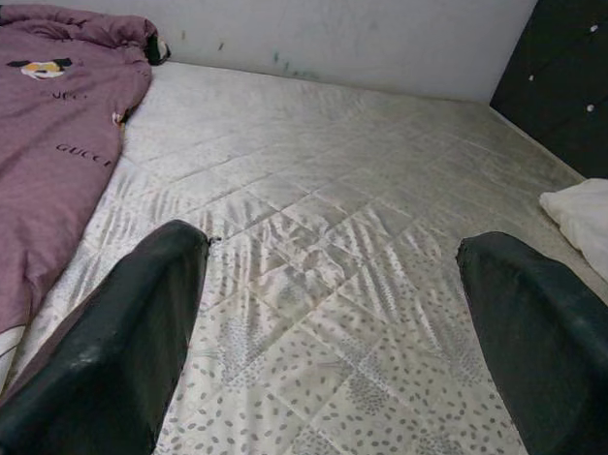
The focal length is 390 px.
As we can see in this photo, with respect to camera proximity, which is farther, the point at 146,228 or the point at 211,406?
the point at 146,228

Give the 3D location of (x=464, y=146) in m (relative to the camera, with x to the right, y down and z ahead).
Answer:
(0.478, -0.242, 1.180)

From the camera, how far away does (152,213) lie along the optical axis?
0.67 metres

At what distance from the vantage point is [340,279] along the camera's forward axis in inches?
24.81

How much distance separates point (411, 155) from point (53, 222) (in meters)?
0.83

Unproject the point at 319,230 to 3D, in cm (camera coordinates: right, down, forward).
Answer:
(2.8, 0.7, 71.8)

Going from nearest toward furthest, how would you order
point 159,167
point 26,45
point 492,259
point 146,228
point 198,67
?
point 492,259 → point 146,228 → point 159,167 → point 26,45 → point 198,67

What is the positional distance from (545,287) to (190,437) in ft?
1.39

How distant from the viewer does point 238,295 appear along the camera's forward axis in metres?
0.56

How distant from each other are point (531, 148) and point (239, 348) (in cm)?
119.2

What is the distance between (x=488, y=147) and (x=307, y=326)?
3.120ft

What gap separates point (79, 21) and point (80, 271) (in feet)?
3.08

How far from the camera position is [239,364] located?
0.48 meters

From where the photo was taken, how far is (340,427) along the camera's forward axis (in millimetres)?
442

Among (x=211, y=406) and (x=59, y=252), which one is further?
(x=59, y=252)

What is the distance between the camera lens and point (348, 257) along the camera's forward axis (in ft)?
2.21

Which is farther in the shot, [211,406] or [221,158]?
[221,158]

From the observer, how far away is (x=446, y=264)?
0.71 m

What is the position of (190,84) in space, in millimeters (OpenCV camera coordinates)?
(-336, -423, 1163)

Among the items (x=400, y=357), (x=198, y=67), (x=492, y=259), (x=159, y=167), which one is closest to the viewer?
(x=492, y=259)

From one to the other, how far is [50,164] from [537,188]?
3.684 feet

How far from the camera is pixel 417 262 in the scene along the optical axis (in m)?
0.70

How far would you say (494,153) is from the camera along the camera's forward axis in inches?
46.57
